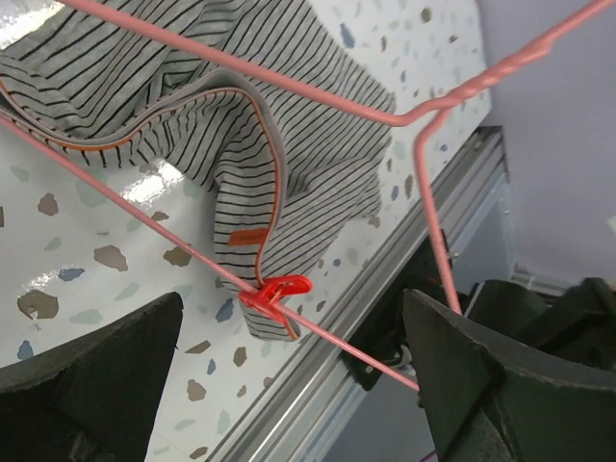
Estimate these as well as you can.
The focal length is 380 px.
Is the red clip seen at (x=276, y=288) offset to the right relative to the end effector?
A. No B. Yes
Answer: A. No
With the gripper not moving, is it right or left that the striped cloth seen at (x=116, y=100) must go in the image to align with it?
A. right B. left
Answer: A. right
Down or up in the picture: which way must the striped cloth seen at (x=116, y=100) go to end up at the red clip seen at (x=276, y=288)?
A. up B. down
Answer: B. down
